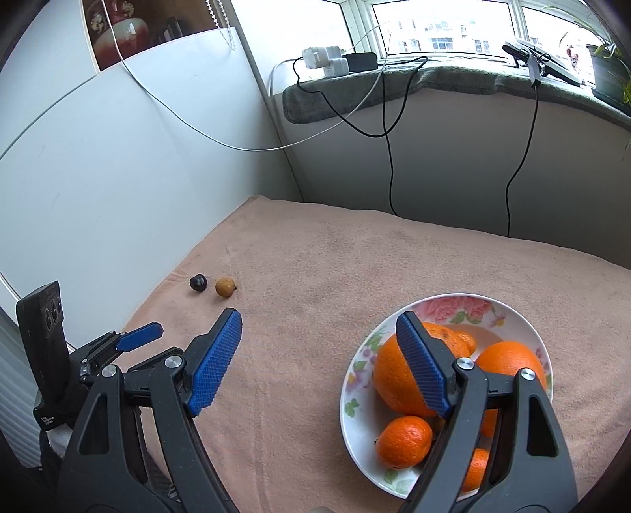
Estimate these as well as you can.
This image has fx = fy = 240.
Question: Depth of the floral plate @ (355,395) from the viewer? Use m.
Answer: 0.162 m

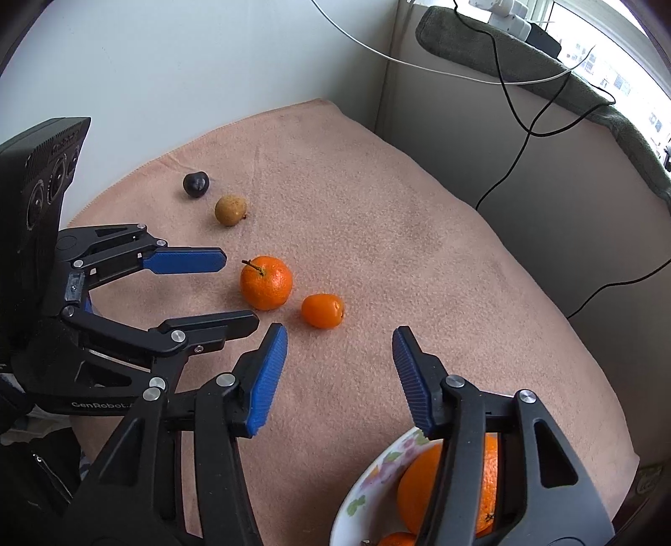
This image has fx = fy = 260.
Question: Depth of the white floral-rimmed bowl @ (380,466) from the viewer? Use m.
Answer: 0.106 m

